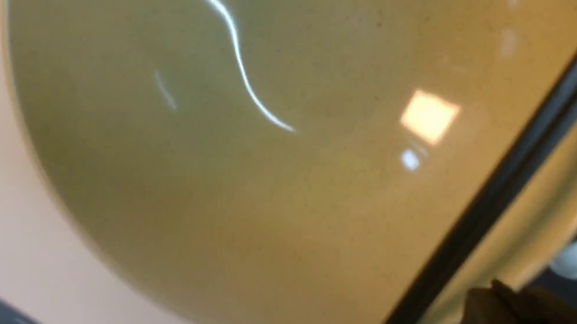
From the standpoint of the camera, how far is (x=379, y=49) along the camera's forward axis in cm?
24.9

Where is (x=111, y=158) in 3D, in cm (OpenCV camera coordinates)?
(-7.7, -0.1, 23.6)

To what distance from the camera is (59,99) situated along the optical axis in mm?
225

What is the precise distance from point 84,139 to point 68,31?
0.146 feet

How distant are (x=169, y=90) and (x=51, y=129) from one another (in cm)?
5.5

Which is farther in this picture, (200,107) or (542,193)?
(200,107)

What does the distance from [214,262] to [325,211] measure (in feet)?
0.184

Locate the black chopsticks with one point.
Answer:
[517, 169]

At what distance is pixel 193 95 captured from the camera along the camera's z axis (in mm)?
257

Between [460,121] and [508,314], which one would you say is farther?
[460,121]

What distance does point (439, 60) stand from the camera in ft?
0.784

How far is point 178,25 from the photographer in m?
0.250

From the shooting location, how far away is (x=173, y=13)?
0.248 meters

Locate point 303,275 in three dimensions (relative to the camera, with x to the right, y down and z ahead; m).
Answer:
(0.007, 0.050, 0.227)

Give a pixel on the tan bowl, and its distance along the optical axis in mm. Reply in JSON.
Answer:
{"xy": [278, 162], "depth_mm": 258}

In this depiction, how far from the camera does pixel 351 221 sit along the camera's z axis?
24.1 cm

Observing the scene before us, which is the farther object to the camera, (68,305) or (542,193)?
(68,305)

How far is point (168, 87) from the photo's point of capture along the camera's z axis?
253 mm
